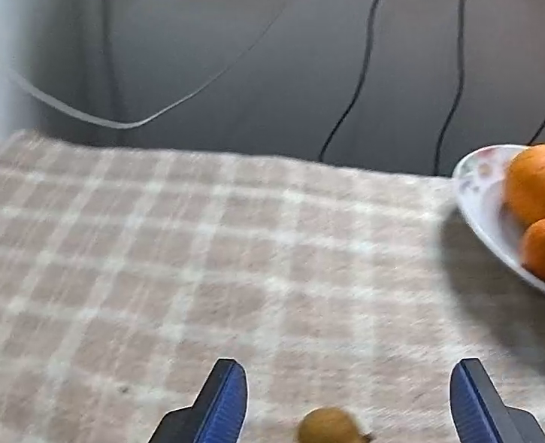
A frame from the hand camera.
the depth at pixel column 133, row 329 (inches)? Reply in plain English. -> The range from the camera to pixel column 133, row 329 is 8.8 inches.
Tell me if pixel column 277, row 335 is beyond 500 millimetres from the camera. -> no
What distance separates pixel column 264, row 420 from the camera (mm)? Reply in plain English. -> The depth of pixel column 264, row 420 is 190 millimetres.
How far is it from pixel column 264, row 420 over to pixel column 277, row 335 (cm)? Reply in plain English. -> Between pixel column 264, row 420 and pixel column 277, row 335, the distance is 4.7 centimetres.
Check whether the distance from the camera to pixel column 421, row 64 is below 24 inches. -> yes
